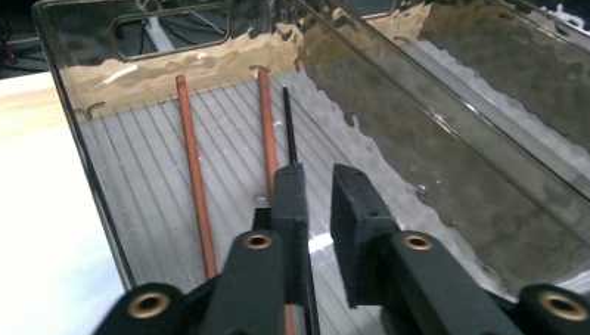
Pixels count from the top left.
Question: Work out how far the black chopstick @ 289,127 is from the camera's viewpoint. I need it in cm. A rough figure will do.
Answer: Roughly 25 centimetres from the viewpoint.

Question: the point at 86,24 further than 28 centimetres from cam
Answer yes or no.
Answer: no

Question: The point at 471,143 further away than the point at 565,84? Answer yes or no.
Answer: no

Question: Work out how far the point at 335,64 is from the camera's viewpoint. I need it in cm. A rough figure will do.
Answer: The camera is 21 centimetres from the point at 335,64.

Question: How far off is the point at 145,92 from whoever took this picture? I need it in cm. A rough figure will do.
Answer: I'd say 24 centimetres.

